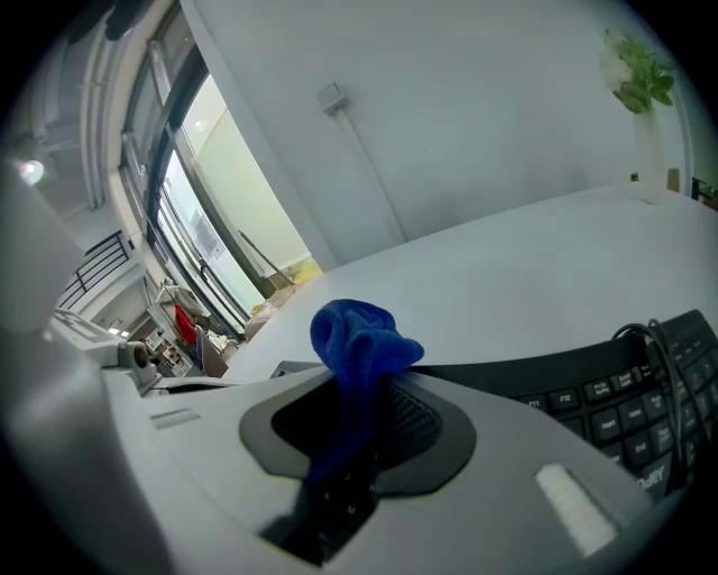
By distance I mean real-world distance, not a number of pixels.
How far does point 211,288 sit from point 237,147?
1.678m

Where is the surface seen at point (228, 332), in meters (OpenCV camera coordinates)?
(-2.198, 0.800, 2.281)

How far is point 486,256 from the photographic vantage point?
0.220 metres

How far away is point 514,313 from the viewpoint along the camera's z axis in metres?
0.125

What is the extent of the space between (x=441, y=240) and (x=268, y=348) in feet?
1.425

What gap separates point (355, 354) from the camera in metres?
0.091

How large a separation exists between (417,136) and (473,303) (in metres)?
0.496

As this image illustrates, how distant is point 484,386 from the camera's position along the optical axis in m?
0.090

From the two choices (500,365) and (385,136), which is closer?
(500,365)

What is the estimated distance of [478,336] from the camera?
0.130m

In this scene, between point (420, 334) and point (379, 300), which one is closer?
point (420, 334)

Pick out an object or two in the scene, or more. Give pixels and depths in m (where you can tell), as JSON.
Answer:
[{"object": "cloth", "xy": [356, 337], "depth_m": 0.091}, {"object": "potted plant", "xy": [641, 73]}]

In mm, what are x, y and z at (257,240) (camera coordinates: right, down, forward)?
(-829, -338, 1185)

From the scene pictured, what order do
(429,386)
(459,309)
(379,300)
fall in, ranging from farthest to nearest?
(379,300)
(459,309)
(429,386)

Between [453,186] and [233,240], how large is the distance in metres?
1.570

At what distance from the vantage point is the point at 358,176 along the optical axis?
49.2cm

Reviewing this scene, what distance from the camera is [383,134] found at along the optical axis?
1.318 ft

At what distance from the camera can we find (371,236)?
1.959 ft
